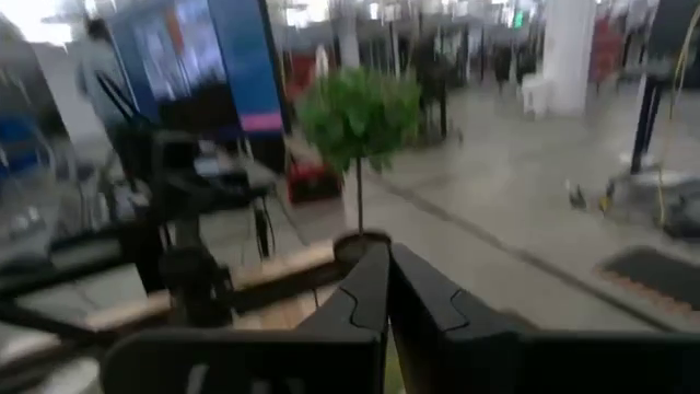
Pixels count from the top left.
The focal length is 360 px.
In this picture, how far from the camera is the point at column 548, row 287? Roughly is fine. 2.05 meters
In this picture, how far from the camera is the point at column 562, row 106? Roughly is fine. 4.67 meters
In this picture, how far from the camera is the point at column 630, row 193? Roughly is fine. 3.00 meters
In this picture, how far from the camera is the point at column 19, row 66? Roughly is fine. 2.86 meters
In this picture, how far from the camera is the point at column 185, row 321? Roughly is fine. 0.64 meters
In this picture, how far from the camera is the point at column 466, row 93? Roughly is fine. 4.85 meters
